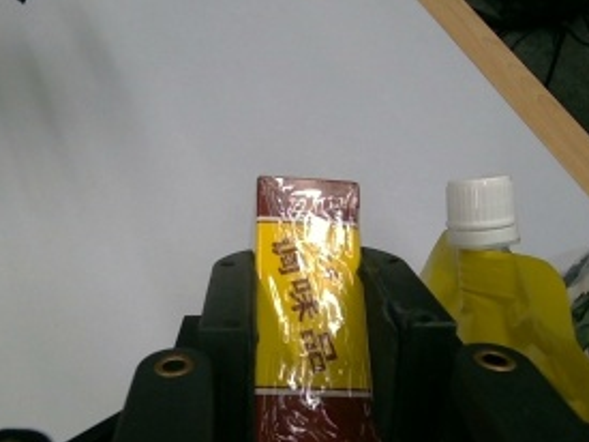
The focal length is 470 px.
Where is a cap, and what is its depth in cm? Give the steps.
Position in the image: (480, 224)
Endpoints: (477, 178), (485, 248)
Span in the image = sqrt((485 - 477)**2 + (248 - 178)**2) = 70 px
Actual span ~ 2.1 cm
Distance = focal length * actual span / span in the image = 470 * 2.1 / 70 = 14.1 cm
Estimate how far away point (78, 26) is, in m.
0.431
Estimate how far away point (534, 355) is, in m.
0.123
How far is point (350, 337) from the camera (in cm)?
9.7
